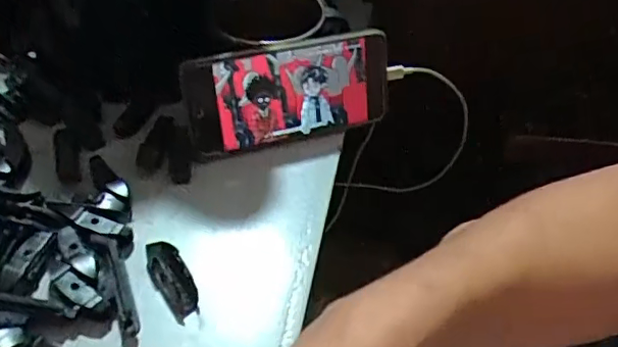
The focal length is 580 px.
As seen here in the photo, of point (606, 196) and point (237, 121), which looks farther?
point (237, 121)

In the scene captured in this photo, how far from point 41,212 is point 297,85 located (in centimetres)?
20.0

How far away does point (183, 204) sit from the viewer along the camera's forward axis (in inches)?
16.41

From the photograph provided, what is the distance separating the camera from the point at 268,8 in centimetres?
49.3

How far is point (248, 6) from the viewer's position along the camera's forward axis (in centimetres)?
49.1

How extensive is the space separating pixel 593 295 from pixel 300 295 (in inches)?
6.63

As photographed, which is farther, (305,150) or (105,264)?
(305,150)

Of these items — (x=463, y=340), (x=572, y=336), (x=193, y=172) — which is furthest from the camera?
(x=193, y=172)

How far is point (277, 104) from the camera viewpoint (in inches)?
17.41

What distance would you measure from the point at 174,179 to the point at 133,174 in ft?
0.101

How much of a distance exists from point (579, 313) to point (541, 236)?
5.0 cm

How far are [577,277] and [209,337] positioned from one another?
0.212 meters

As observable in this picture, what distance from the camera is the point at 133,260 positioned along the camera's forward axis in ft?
1.231

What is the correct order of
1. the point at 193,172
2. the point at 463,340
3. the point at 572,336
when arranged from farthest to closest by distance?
the point at 193,172
the point at 572,336
the point at 463,340

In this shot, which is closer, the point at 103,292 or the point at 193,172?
the point at 103,292

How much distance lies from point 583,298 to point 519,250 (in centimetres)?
4.9

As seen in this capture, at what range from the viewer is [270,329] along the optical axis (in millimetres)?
353

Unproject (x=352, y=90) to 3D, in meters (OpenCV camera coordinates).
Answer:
(0.034, -0.065, 0.457)

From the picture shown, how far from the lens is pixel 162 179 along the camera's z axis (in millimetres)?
429

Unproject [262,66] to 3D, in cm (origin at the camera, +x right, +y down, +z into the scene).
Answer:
(-3.4, -7.8, 42.5)

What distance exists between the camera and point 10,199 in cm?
39.1

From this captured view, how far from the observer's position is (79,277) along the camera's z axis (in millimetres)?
349

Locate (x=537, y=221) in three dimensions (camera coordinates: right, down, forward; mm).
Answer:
(130, 28, 331)
